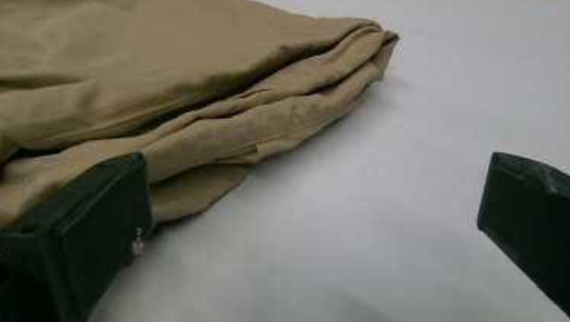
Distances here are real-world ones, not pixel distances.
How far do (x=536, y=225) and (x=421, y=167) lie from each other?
10.0 cm

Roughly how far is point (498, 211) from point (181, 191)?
0.116 meters

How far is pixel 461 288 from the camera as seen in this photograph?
0.418 feet

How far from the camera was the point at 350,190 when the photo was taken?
159mm

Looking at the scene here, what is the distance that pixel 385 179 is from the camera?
164 millimetres

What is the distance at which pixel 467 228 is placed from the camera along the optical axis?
14.6 centimetres

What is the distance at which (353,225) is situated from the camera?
146 millimetres

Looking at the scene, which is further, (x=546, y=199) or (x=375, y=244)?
(x=375, y=244)

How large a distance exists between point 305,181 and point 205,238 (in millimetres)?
53

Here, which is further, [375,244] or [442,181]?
[442,181]

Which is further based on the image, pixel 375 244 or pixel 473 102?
pixel 473 102

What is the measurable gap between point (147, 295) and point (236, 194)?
0.054 m

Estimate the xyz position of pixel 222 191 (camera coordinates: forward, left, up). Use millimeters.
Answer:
(154, 28, -14)

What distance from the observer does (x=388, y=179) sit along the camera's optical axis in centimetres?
16.4

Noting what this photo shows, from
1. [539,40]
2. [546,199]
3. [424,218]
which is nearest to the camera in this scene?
[546,199]

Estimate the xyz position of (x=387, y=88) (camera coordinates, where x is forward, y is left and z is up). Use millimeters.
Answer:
(218, -67, 48)

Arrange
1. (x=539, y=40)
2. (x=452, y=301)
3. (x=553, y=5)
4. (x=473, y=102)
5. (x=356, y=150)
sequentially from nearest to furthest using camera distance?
(x=452, y=301), (x=356, y=150), (x=473, y=102), (x=539, y=40), (x=553, y=5)

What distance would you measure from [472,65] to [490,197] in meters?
0.195

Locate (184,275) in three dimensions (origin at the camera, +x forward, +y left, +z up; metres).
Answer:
(0.129, 0.039, -0.044)

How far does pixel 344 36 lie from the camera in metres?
0.192

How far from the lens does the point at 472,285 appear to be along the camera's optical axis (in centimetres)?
12.8

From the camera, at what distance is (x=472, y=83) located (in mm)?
223

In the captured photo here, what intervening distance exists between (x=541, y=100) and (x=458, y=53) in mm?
67
